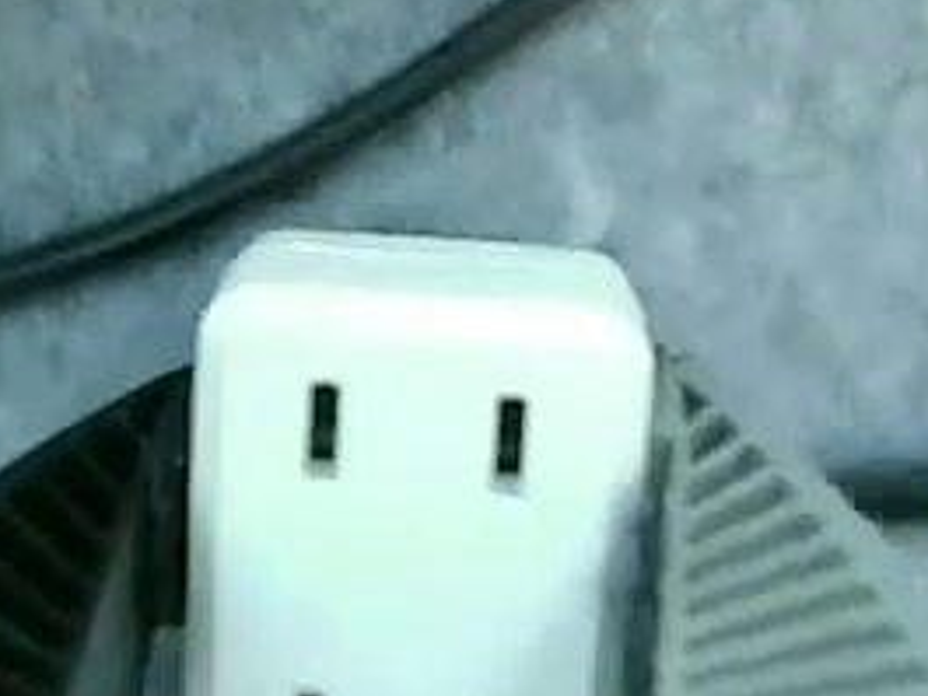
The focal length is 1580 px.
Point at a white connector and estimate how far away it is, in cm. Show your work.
Location: (421, 410)
Edges: (191, 609), (614, 635)
Size in pixels = √((614 - 191)² + (635 - 609)²) = 424 px
True size ≈ 2.9 cm
Depth = focal length · true size / size in pixels = 1580 · 2.9 / 424 = 10.8 cm
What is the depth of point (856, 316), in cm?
12.1
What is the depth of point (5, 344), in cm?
12.5
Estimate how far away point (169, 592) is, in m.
0.12
